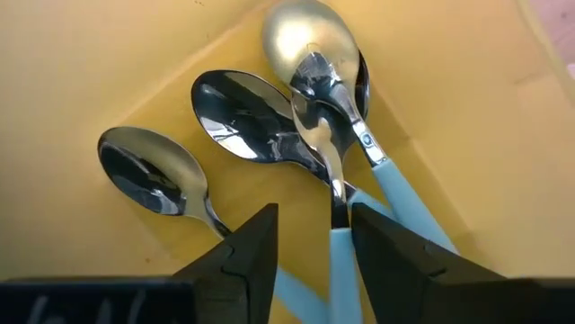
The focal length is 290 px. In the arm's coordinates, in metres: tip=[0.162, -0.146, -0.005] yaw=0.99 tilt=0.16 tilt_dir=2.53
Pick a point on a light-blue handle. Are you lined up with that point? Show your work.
Light-blue handle: at (338, 262)
Spot straight below the gripper: (315, 208)
Offset right in the picture ≈ 0.006 m
Offset up in the picture ≈ -0.011 m
Picture right, in the arm's axes = (cos(yaw), sin(yaw)) = (cos(0.99), sin(0.99)) = (0.549, 0.836)
Picture up, in the arm's axes = (-sin(yaw), cos(yaw)) = (-0.836, 0.549)
Move = offset right × picture right + offset up × picture up = 0.006 × (0.549, 0.836) + (-0.011) × (-0.836, 0.549) = (0.012, -0.001) m
New position = tip + move = (0.162, -0.146) + (0.012, -0.001) = (0.174, -0.147) m
Length of the move = √(0.012² + (-0.001)²) = 0.012 m
Lined up (within 0.02 m)? 0.012 < 0.02, so yes
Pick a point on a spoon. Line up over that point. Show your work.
Spoon: at (154, 171)
Spot straight below the gripper: (315, 208)
Offset right in the picture ≈ -0.058 m
Offset up in the picture ≈ 0.018 m
Picture right, in the arm's axes = (cos(yaw), sin(yaw)) = (cos(0.99), sin(0.99)) = (0.549, 0.836)
Picture up, in the arm's axes = (-sin(yaw), cos(yaw)) = (-0.836, 0.549)
Move = offset right × picture right + offset up × picture up = -0.058 × (0.549, 0.836) + 0.018 × (-0.836, 0.549) = (-0.047, -0.039) m
New position = tip + move = (0.162, -0.146) + (-0.047, -0.039) = (0.115, -0.185) m
Length of the move = √((-0.047)² + (-0.039)²) = 0.061 m
Lined up before moving (within 0.02 m)? 0.061 ≥ 0.02, so no
